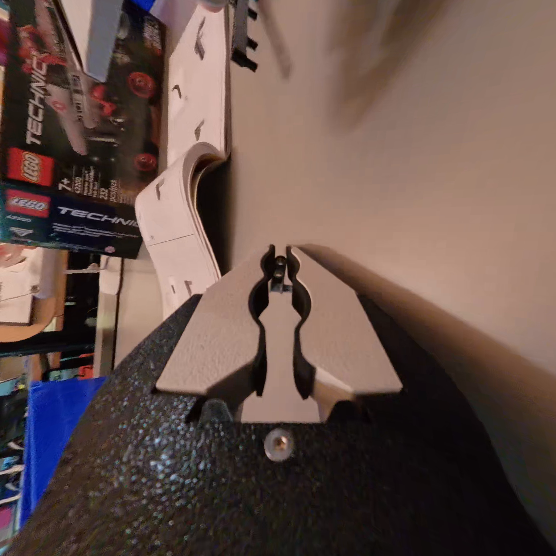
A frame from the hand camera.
(1) Would you say the spot at (218, 464) sits under 2 centimetres away from the camera? Return a boolean.
Solution: false
(2) please estimate depth for the spot at (496, 350)
No need to be exact.
Solution: approx. 8 centimetres
(3) Range to the spot at (270, 385)? No need to be exact.
Solution: approx. 16 centimetres
(4) The spot at (124, 294) — depth? No need to be exact.
Solution: approx. 42 centimetres
(5) Guess how far the spot at (269, 235) is from the lens. No need to be exact.
Solution: approx. 17 centimetres
(6) Would you say the spot at (548, 374) sits under 5 centimetres away from the camera? Return a boolean.
Solution: false
(7) Compute the depth of the spot at (520, 234) in camera coordinates. No need to be exact.
Solution: approx. 8 centimetres
